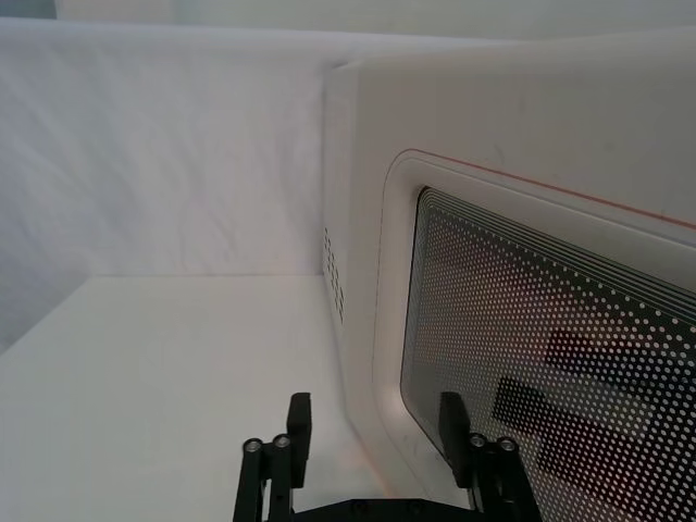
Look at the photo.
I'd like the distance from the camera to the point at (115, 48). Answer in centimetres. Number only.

44.3

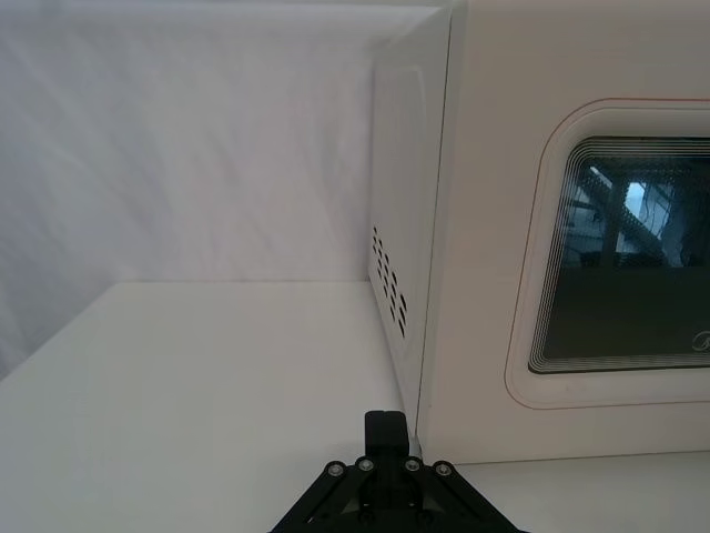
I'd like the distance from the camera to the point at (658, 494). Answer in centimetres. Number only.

24.1

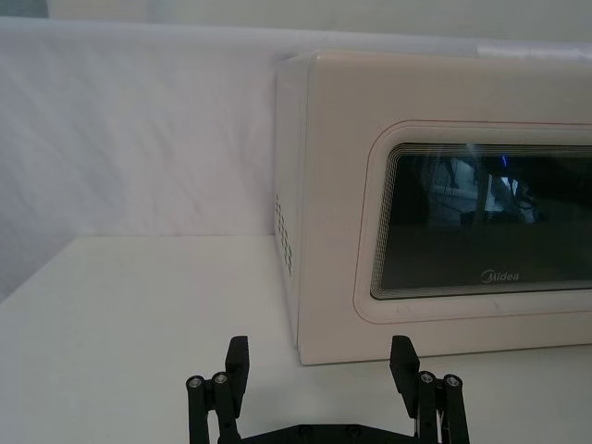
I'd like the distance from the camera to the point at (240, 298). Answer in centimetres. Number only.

41.2

